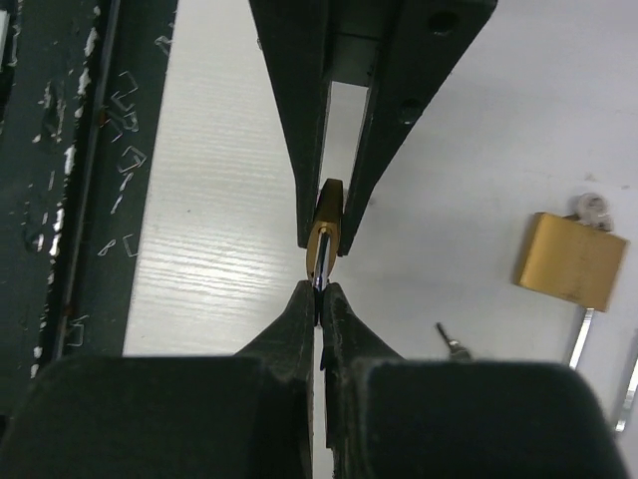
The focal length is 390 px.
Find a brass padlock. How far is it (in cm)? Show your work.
Position in the image: (570, 258)
Edges: (524, 243), (617, 275)
Apparent size = √((617 - 524)² + (275 - 243)²) = 98 px
True size ≈ 5.6 cm
Depth = focal length × true size / apparent size = 390 × 5.6 / 98 = 22.3 cm
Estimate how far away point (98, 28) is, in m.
0.228
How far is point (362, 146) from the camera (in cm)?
13.8
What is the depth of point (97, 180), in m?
0.239
